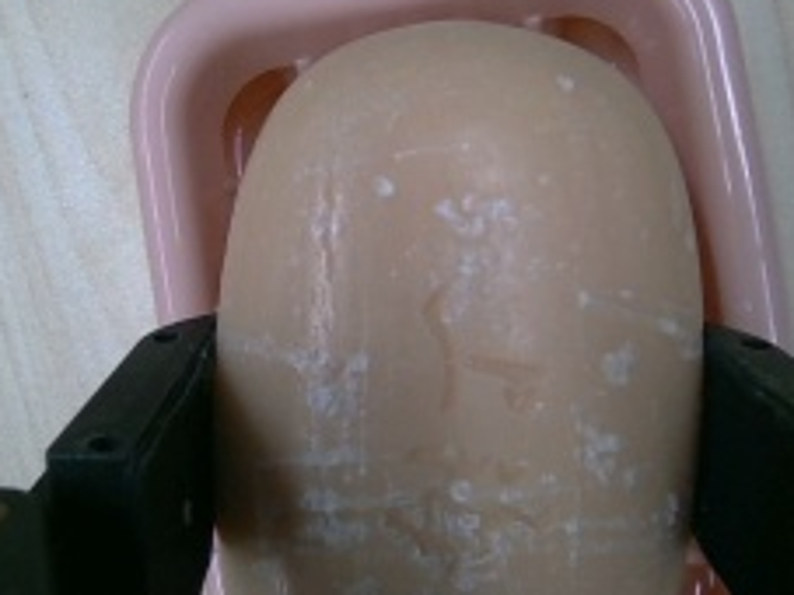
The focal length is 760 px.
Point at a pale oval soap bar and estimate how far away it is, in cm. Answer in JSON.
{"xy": [459, 372], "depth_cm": 7.0}
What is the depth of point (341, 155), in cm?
7.4
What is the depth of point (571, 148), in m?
0.07
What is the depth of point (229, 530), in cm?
8.1
